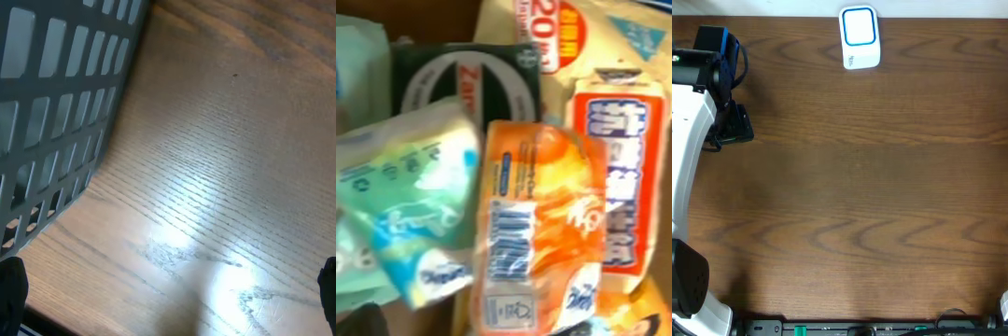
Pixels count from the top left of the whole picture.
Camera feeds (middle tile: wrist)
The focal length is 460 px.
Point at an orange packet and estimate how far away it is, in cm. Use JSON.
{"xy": [535, 236], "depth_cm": 15.7}
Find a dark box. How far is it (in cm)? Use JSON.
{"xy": [465, 80], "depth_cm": 17.0}
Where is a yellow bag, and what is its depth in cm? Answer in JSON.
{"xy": [606, 74], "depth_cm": 21.3}
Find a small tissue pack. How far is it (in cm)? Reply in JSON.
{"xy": [401, 201], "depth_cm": 15.6}
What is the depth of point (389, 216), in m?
0.156
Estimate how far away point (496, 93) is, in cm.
17.2
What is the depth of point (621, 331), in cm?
20.5
